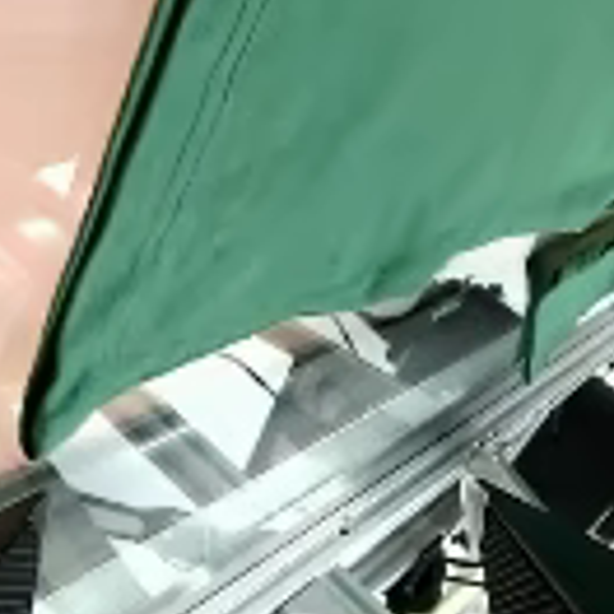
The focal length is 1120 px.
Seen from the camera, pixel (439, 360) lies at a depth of 20.2 in.
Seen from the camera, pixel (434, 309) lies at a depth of 19.7 in.
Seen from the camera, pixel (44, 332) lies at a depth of 10.1 in.
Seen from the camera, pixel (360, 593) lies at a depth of 19.8 in.
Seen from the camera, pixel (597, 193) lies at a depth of 20.4 in.
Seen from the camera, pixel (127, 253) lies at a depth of 10.0 in.
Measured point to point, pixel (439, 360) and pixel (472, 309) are 1.6 in apart.
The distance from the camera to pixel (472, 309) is 21.3 in.
